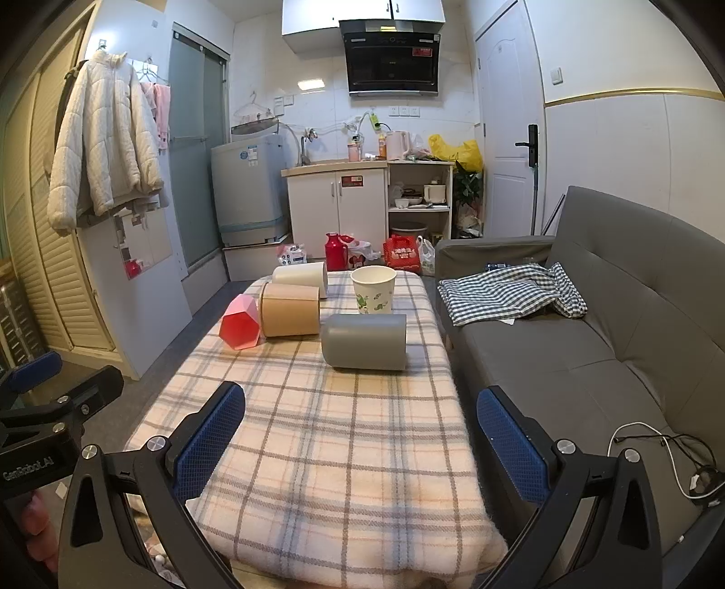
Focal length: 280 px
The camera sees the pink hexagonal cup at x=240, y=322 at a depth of 39.2 cm.
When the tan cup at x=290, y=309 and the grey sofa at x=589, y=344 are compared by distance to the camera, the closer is the tan cup.
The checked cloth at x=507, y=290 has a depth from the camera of 88.9 cm.
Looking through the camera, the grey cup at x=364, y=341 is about 32.9 cm away.
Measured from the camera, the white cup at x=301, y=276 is 51.2 cm away.
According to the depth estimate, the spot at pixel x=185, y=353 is 123.8 cm from the camera.
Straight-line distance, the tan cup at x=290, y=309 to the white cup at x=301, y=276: 13.1 cm.
